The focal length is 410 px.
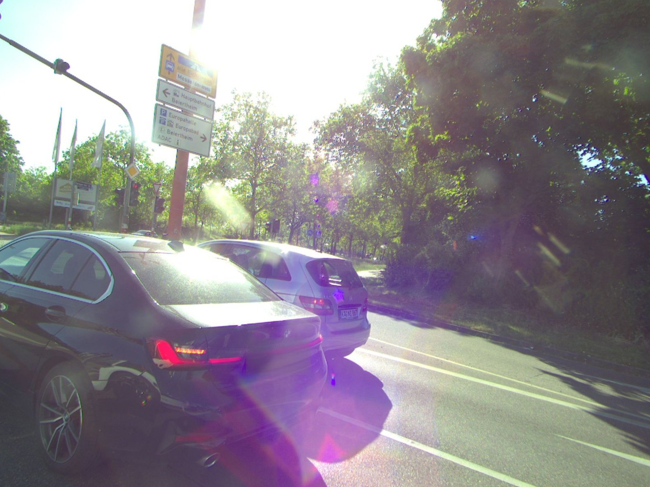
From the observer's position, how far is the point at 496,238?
16.4 meters

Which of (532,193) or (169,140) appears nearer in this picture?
(532,193)

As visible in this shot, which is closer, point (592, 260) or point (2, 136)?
point (592, 260)

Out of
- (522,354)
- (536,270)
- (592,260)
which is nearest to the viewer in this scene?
(522,354)

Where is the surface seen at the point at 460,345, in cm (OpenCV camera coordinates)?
(304, 220, 914)

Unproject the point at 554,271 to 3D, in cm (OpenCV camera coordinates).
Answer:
(741, 86, 1330)

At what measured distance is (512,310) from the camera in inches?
508

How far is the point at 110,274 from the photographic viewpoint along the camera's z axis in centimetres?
264

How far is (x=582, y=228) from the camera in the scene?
14896 mm

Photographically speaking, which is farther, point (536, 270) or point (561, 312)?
point (536, 270)

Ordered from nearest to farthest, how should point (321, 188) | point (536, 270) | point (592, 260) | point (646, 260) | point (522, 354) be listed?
point (522, 354) → point (646, 260) → point (592, 260) → point (536, 270) → point (321, 188)

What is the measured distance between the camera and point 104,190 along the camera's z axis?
38973 mm

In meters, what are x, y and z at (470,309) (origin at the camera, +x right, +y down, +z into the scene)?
(4.79, 2.11, 13.50)

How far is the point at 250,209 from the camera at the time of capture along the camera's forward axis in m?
35.4

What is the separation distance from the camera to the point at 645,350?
10.1m

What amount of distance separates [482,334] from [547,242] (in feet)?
31.2

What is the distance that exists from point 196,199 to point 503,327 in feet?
158

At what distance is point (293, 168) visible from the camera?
3321 centimetres

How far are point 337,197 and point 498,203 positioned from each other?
1704 cm

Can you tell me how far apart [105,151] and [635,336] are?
139 feet

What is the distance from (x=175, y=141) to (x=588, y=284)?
13423 millimetres

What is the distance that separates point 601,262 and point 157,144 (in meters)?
16.2

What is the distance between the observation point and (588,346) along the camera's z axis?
33.3 feet
